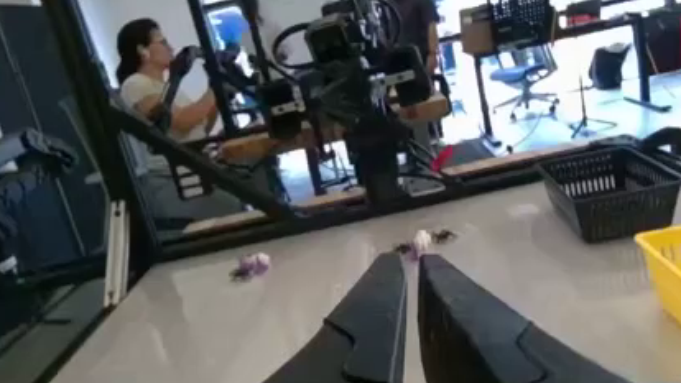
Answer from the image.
Work out which of the spot at (532, 219) and the spot at (467, 96) is closer to the camera. Answer in a sentence.
Comparing the spot at (532, 219) and the spot at (467, 96), the smaller distance from the camera belongs to the spot at (532, 219).
Let me know the depth of the spot at (257, 244). Roughly is fine. Answer in a sentence.
The z-distance from the camera to the spot at (257, 244) is 29 in.
Is the spot at (463, 226) more in the foreground than the spot at (2, 196)?
Yes
I'd like the distance from the camera to the spot at (574, 76). Roughly is fine. Answer in a sentence.
The z-distance from the camera to the spot at (574, 76) is 124 in.
How far from the spot at (148, 323) is the spot at (574, 76)? Roughly is fine. Answer in a sentence.
The spot at (574, 76) and the spot at (148, 323) sit about 124 in from each other.
How far from the camera would you say the spot at (148, 323) is? Roughly is fine. Answer in a sentence.
From the viewpoint of this photo, the spot at (148, 323) is 22 in away.
Taking depth into account, what's the distance between the spot at (2, 196) and the spot at (467, 96)? Roughly is fine. Answer in a sentence.
The direct distance between the spot at (2, 196) and the spot at (467, 96) works out to 115 in.
What is the true 3D distance from the spot at (532, 219) to the spot at (257, 244)? Roughly is fine. Answer in a sentence.
As the crow flies, the spot at (532, 219) to the spot at (257, 244) is 14 in.
